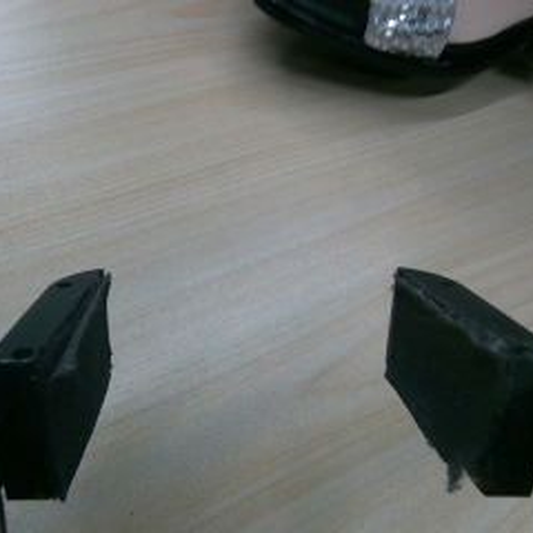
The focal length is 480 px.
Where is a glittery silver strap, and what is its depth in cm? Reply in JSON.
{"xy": [407, 23], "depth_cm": 19.0}
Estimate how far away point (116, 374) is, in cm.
13.3
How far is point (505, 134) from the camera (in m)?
0.214
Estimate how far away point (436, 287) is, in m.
0.078
